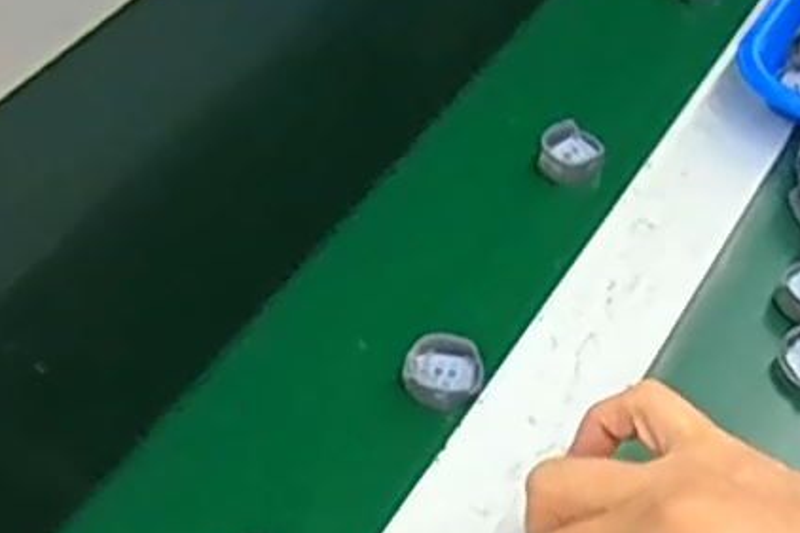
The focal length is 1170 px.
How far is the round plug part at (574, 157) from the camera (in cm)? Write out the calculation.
Edge pixels: (570, 118), (570, 188)
True span: about 3.1 cm
Span in pixels = 188 - 118 = 70 px
Depth = focal length * true span / span in pixels = 1170 * 3.1 / 70 = 51.8 cm
